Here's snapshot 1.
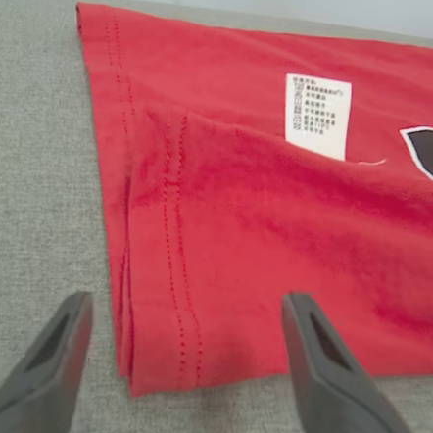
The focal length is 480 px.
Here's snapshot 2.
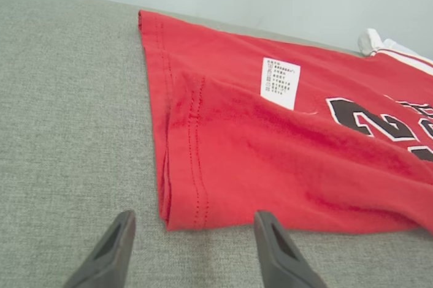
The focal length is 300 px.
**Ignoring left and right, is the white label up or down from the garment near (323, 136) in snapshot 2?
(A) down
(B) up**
(B)

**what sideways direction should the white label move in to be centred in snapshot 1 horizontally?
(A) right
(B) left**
(B)

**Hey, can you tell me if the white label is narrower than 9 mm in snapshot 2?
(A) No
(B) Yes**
(A)

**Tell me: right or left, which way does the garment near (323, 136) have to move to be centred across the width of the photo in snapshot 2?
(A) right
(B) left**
(B)

